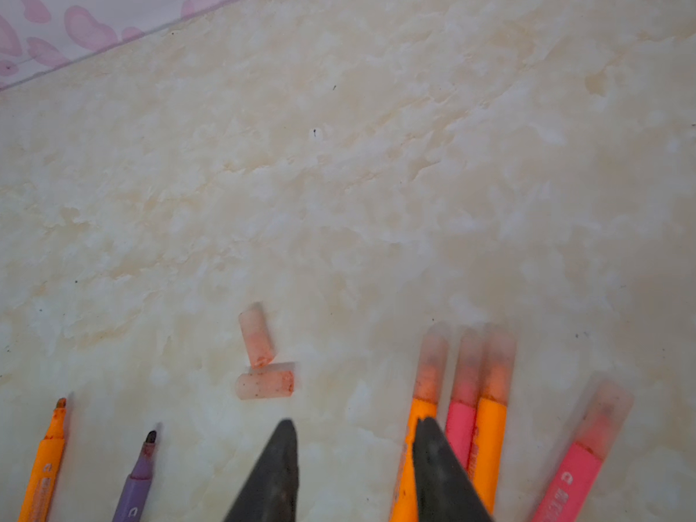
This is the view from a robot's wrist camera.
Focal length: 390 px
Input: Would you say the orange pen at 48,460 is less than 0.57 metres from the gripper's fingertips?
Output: Yes.
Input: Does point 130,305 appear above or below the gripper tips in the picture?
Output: Above.
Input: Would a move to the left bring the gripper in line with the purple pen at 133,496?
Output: Yes.
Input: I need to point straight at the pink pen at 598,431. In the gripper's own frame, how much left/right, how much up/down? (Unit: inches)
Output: Right 5.0 inches, then down 3.7 inches.
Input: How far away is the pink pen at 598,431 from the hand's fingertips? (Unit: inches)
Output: Approx. 6.8 inches.
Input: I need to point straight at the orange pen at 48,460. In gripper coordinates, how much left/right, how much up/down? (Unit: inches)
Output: Left 8.4 inches, then down 7.1 inches.
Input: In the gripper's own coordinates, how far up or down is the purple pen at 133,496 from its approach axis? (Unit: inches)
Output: Down 7.1 inches.
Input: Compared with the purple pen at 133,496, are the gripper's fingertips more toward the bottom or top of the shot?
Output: Top.
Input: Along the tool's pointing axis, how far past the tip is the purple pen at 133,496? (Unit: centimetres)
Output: Approx. 9.2 centimetres.
